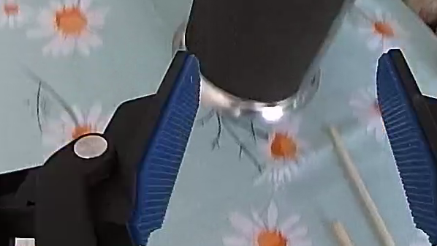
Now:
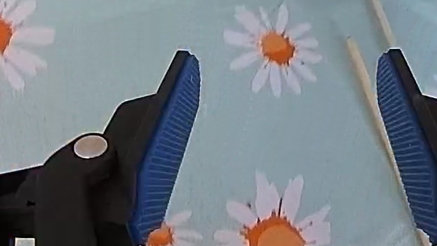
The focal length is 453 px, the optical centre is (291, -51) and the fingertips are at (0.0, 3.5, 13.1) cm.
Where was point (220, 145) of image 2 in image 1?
out of view
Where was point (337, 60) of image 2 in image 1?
[326, 241]
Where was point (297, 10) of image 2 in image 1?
[285, 205]
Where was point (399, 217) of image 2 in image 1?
out of view
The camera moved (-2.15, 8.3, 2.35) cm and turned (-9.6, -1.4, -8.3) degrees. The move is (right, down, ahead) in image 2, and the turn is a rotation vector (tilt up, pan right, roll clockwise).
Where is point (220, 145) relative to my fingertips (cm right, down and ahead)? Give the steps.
Same point in image 1: out of view, so can't triangulate
Estimated depth ~ 19.4 cm
Right of the camera ~ -3.3 cm
Down from the camera ~ 9.0 cm
From the fingertips = (right, down, depth) - fingertips = (-3.3, 9.0, 19.4) - (0.0, 3.5, 13.1) = (-3.3, 5.5, 6.3) cm
Between the fingers? no
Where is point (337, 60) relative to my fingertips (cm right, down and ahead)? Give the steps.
Same point in image 1: (326, 241)
Lens distortion: too large to triangulate
Estimated depth ~ 25.3 cm
Right of the camera = (x - centre x) * depth / focal length = (337 - 291) * 25.3 / 453 = 2.6 cm
Down from the camera = (y - centre y) * depth / focal length = (60 - (-51)) * 25.3 / 453 = 6.2 cm
From the fingertips = (right, down, depth) - fingertips = (2.6, 6.2, 25.3) - (0.0, 3.5, 13.1) = (2.6, 2.7, 12.2) cm
Between the fingers? no
